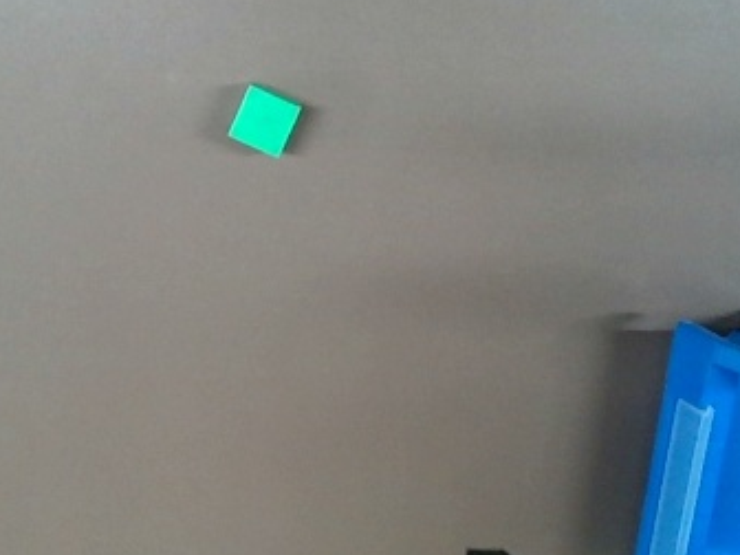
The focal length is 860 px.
> How wide is the green cube @ column 265, row 120, so I know how far to open the claw, in centimeters? Number only.
4
> Let me know the depth of the green cube @ column 265, row 120. [centimeters] Number only.
55
